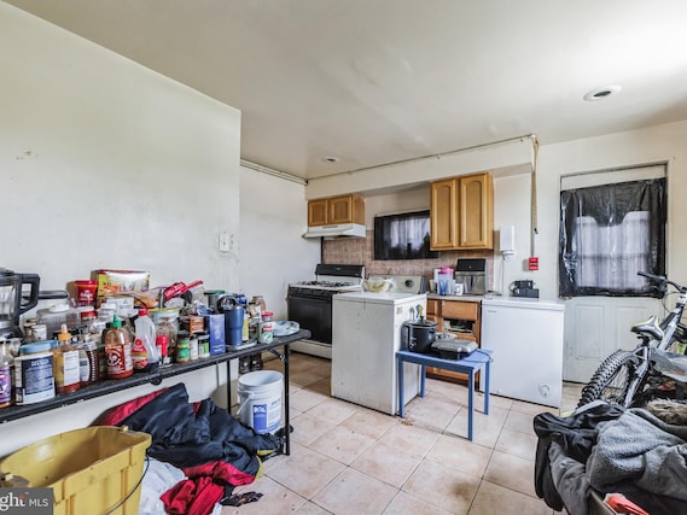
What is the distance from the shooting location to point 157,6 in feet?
5.10

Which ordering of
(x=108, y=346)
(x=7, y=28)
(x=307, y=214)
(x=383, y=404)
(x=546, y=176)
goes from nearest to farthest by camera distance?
(x=108, y=346) < (x=7, y=28) < (x=383, y=404) < (x=546, y=176) < (x=307, y=214)

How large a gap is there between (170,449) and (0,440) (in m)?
0.69

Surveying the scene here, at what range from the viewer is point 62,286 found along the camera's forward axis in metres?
1.70

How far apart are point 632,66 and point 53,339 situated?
11.4 feet

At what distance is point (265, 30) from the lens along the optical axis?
5.54 feet

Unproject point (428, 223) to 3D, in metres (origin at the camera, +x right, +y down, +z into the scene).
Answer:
(1.12, -0.44, 3.95)

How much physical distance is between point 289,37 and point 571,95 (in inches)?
81.9

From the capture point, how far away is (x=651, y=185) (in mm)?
2765

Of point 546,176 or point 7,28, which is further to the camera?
point 546,176

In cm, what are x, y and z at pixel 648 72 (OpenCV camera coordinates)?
(202, -122, 192)

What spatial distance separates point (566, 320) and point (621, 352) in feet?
3.42

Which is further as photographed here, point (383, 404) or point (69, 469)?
point (383, 404)

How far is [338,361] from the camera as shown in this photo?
9.08ft

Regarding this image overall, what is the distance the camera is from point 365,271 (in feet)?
14.7

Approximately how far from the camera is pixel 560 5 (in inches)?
56.0

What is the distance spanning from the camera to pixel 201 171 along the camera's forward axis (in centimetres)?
231

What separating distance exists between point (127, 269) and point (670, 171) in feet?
14.6

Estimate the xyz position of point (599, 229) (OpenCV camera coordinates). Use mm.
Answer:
(2608, -283, 2988)

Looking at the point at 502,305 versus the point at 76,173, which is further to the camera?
the point at 502,305

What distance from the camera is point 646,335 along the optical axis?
6.40ft

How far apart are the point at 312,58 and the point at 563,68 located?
1.60 metres

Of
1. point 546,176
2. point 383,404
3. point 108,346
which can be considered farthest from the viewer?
point 546,176
